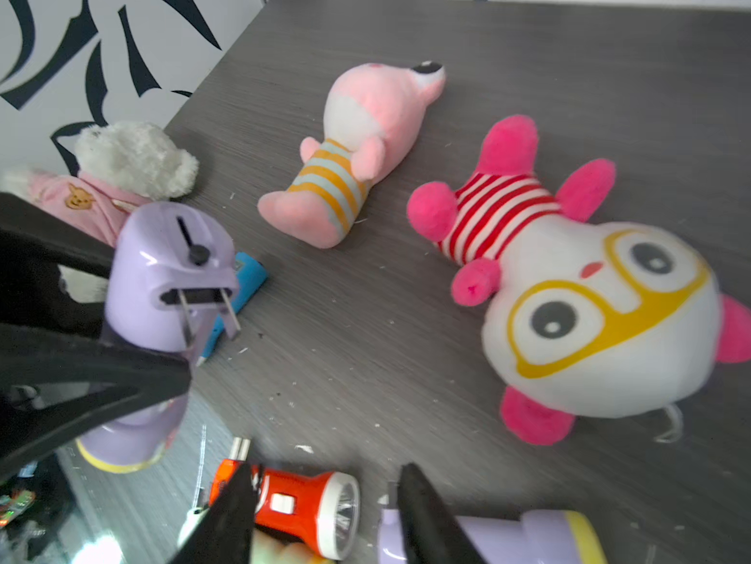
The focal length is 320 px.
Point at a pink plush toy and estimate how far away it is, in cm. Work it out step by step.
Location: (378, 99)
Endpoints: (294, 236), (402, 68)
Size in pixels = √((402 − 294)² + (236 − 68)²) = 200 px
Real size ≈ 17.2 cm
Depth = focal length × real size ÷ size in pixels = 320 × 17.2 ÷ 200 = 27.5 cm
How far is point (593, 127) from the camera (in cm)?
30.2
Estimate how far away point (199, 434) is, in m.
0.317
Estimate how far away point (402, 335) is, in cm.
28.5
